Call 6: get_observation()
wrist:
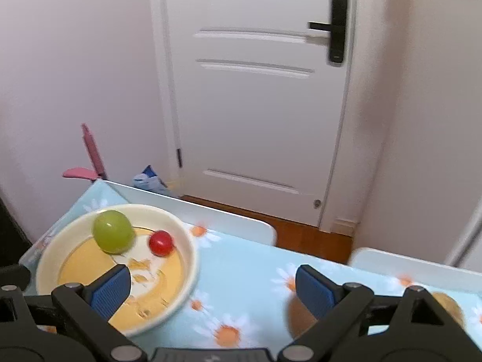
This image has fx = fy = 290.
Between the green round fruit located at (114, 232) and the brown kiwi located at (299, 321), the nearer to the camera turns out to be the brown kiwi.
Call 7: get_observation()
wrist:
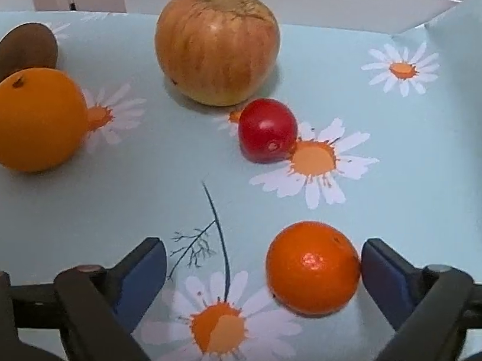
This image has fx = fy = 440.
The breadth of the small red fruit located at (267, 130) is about 3.0 cm.
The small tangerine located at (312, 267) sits 13.6 cm from the camera.
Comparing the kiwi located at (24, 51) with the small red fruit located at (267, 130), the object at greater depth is the kiwi.
